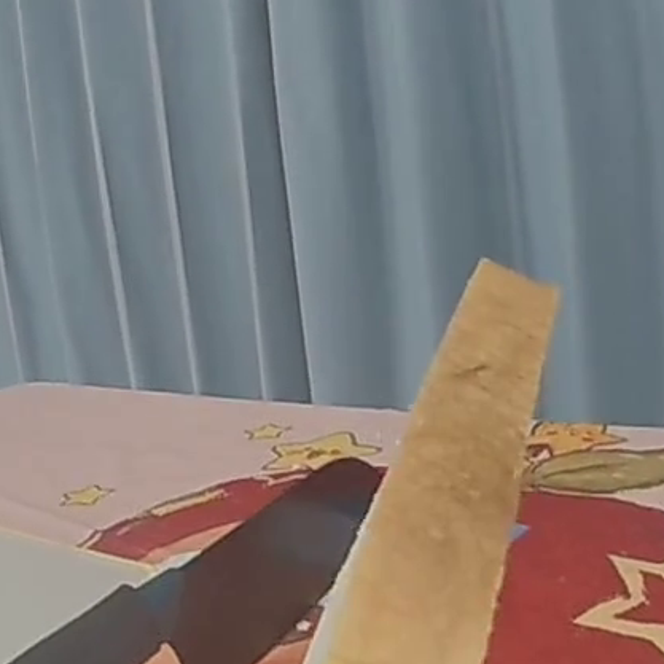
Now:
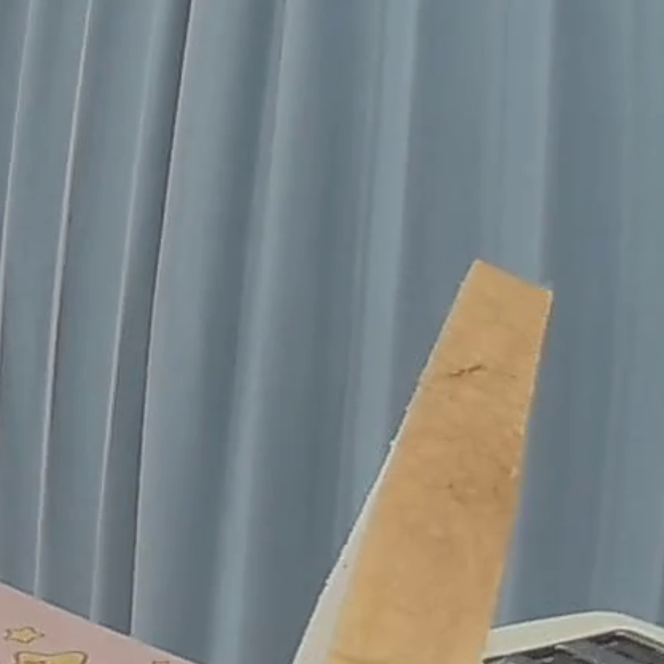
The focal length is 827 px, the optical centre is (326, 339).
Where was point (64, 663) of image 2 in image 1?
[333, 444]
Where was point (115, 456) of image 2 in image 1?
[264, 272]
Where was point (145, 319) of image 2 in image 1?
[268, 119]
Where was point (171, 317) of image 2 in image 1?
[298, 108]
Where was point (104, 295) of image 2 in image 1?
[215, 107]
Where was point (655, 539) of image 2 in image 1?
out of view
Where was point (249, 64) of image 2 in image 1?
out of view
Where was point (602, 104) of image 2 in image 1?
out of view
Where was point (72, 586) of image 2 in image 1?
hidden
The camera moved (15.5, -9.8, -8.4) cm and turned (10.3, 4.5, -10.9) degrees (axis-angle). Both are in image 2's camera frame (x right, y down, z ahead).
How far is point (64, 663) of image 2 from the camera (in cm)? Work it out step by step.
In image 1: (333, 444)
Lens distortion: too large to triangulate
Depth by eye ≈ 64.2 cm
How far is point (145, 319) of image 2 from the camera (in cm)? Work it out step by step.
In image 1: (268, 119)
Lens distortion: small
Corrected for the turn = (268, 119) rotated by (-10.3, -4.5, 10.9) degrees = (233, 258)
Disparity in x = 233 - 145 = 88 px
Pixels from centre = 233 - 326 = -93 px
Depth = (focal length * move right - pixels from centre * move ahead) / disparity = (827 * 15.5 - (-93) * (-8.4)) / 88 = (12818.5 - 781.2) / 88 = 12037.3 / 88 = 136.8 cm
